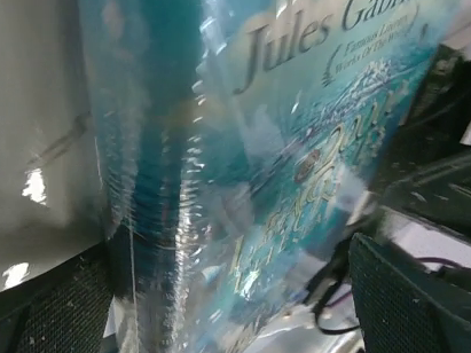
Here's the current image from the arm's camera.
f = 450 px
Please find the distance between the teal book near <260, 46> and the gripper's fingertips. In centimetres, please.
7.5

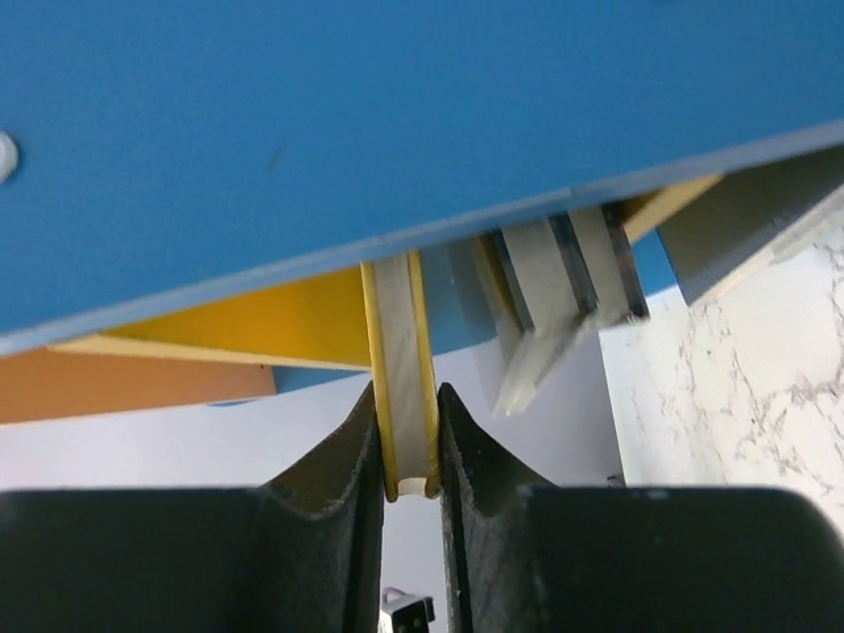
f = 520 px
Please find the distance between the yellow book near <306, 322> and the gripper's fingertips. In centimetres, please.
13.7

